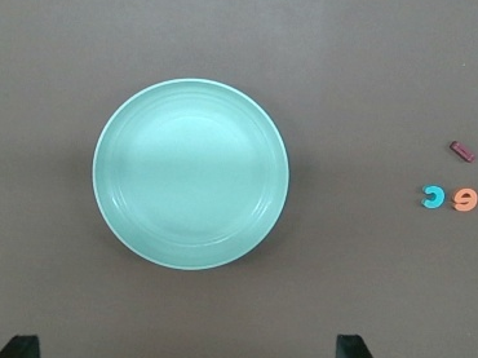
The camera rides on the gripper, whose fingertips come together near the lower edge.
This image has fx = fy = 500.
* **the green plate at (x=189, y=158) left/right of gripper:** Left
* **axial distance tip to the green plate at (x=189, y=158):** 36 cm
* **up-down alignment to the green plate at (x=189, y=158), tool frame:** Up by 3 cm
